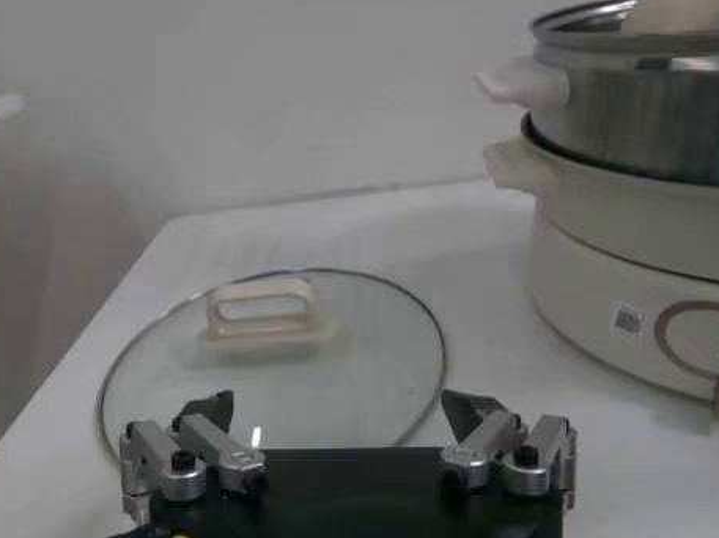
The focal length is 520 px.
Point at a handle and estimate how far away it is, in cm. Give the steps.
Pixel: (529, 84)
Edges: (479, 84), (568, 84)
Span in pixels = 568 - 479 = 89 px
Real span ≈ 5.6 cm
Distance from the camera = focal length · real span / span in pixels = 520 · 5.6 / 89 = 32.7 cm
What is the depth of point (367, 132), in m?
0.696
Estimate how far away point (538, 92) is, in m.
0.320
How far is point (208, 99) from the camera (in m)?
0.690
